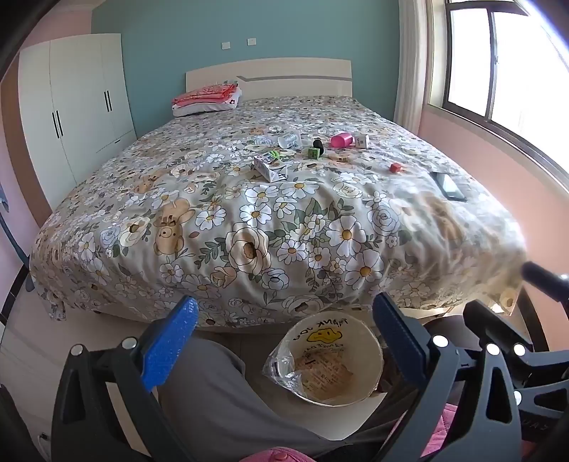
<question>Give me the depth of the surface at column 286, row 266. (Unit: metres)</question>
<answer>0.385 metres</answer>
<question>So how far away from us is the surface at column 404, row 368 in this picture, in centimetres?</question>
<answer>6.6 centimetres</answer>
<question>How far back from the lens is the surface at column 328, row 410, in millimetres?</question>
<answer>528 millimetres</answer>
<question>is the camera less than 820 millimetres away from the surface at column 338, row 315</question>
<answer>yes</answer>
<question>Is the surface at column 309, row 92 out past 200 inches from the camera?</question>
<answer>no</answer>
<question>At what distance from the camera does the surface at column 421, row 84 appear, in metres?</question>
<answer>1.360 metres</answer>
